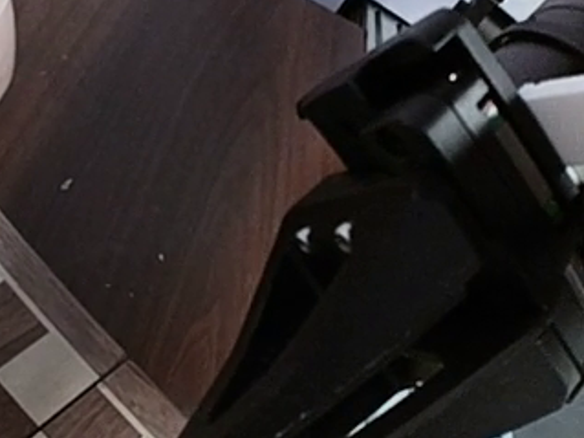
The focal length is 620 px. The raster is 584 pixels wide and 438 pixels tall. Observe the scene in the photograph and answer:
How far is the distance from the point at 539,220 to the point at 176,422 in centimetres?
17.5

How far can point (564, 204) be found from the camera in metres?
0.122

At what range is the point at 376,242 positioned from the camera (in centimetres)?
11.5

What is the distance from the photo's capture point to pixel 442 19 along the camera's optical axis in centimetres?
11.6

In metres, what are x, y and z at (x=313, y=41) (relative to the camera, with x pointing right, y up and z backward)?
(0.021, 0.162, -0.549)

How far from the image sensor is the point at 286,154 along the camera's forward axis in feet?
1.390

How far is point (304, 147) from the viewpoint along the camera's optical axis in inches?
17.32

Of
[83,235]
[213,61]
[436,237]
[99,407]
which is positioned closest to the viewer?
[436,237]

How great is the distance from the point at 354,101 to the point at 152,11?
1.195 feet

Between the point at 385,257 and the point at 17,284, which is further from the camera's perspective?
the point at 17,284

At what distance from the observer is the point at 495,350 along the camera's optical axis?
11.7 centimetres

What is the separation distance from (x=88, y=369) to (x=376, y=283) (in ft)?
0.531

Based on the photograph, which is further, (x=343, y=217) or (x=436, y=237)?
(x=343, y=217)

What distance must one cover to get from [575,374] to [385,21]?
1.953 feet

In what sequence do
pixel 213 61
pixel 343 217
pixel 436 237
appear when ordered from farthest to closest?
pixel 213 61
pixel 343 217
pixel 436 237

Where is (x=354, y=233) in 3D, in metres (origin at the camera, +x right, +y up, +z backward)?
(0.012, -0.003, -0.121)

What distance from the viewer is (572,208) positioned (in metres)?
0.123

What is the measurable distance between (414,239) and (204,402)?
6.0 cm

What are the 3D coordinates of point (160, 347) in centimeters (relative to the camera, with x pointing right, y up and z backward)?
(-6.2, -6.1, -28.5)

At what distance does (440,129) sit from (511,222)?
0.079 ft

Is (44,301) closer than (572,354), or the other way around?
(572,354)

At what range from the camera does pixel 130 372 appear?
241mm

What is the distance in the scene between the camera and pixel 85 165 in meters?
0.326
